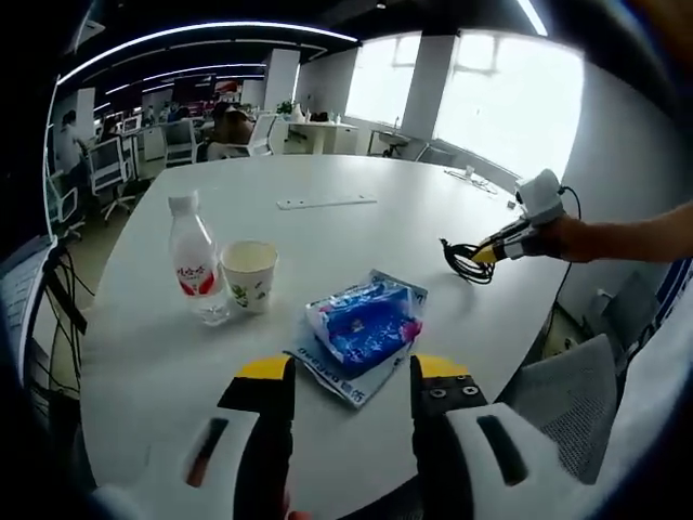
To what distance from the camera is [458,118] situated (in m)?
2.335

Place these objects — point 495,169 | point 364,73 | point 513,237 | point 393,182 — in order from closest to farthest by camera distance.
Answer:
point 513,237, point 393,182, point 495,169, point 364,73

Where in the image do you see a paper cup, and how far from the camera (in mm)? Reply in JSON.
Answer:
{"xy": [248, 275], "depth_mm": 242}

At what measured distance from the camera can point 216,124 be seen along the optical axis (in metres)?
1.938

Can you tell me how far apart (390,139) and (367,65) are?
214.0 cm

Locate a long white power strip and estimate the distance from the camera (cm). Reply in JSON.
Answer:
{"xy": [317, 202], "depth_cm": 60.5}

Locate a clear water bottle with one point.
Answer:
(193,258)

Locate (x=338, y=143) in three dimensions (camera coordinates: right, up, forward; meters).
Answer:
(-0.239, 1.831, 3.333)

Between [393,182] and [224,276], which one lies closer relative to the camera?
[224,276]

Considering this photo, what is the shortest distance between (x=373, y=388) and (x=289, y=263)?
0.807 feet

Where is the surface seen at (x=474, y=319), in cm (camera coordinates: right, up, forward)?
(21.2, -10.6, 35.1)

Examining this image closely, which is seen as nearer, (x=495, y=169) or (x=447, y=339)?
(x=447, y=339)

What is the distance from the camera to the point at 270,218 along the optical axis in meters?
0.495

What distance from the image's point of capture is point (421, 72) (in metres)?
2.358

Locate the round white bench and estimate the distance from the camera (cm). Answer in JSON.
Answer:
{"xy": [357, 173], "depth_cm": 90.0}

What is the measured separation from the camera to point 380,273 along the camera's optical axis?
1.219ft

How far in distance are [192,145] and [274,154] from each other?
1.123 meters

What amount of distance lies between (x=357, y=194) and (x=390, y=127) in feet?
10.867

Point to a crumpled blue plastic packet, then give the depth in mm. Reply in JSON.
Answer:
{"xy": [363, 325], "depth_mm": 275}

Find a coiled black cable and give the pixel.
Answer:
(463, 260)

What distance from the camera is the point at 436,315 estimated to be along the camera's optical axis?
1.132 feet

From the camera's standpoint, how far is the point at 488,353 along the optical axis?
291 mm

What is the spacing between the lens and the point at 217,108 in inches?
71.85
